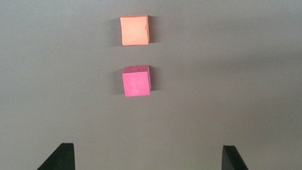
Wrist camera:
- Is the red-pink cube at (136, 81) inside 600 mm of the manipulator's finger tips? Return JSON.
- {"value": true}
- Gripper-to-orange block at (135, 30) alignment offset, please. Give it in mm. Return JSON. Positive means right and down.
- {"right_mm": -55, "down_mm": -103}
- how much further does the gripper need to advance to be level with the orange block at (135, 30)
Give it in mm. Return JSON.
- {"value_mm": 410}
